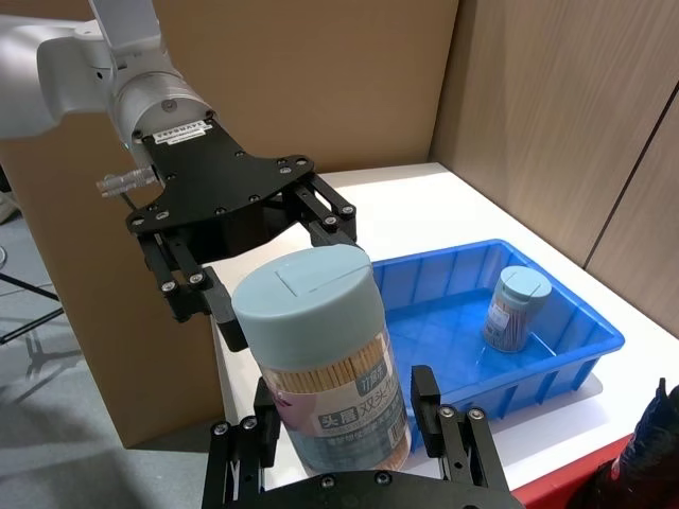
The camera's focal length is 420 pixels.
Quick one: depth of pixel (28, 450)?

Its depth is about 99.2 cm.

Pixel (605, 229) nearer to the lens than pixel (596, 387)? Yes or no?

No

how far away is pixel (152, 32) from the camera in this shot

Depth: 22.7 cm.

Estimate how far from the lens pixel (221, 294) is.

15.5 cm, roughly.

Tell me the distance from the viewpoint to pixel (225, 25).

Roughly 58.7 cm.

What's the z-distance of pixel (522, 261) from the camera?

I'd estimate 46.4 cm.

